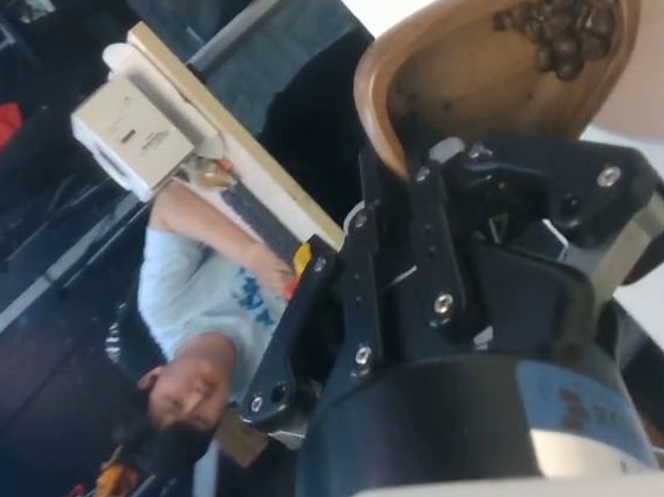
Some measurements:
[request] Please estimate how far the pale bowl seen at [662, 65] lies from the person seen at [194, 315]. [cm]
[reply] about 140.8 cm
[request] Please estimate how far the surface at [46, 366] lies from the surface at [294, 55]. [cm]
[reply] about 225.6 cm
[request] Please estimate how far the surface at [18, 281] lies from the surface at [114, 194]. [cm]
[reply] about 62.6 cm
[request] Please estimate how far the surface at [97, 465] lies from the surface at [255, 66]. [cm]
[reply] about 222.5 cm
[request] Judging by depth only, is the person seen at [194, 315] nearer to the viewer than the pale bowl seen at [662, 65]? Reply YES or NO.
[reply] NO
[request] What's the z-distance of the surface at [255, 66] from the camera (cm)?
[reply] about 238.7 cm
